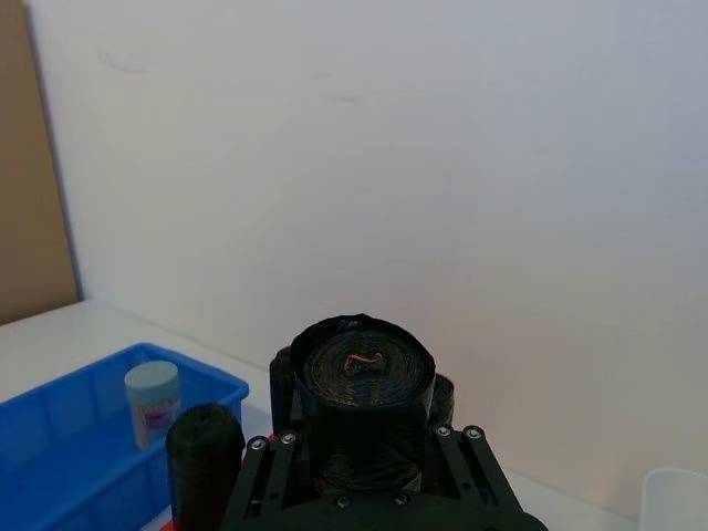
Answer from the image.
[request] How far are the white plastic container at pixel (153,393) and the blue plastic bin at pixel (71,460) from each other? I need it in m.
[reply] distance from the white plastic container at pixel (153,393) to the blue plastic bin at pixel (71,460) is roughly 0.114 metres
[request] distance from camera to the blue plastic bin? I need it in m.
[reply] Along the camera's viewing axis, the blue plastic bin is 0.427 metres out.
